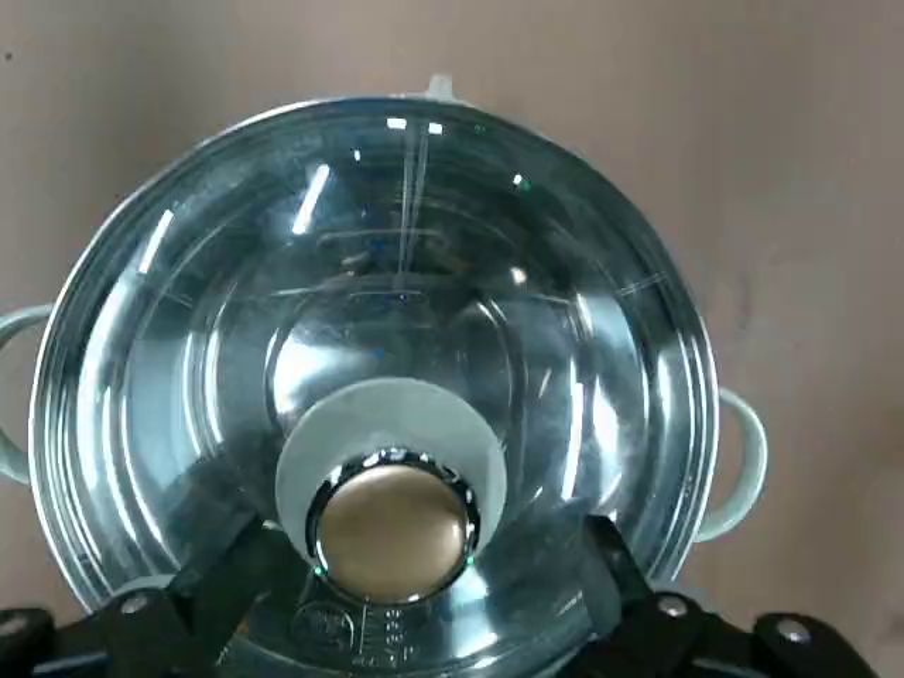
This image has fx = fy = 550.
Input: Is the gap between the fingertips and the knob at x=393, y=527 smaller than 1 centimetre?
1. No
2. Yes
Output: 1
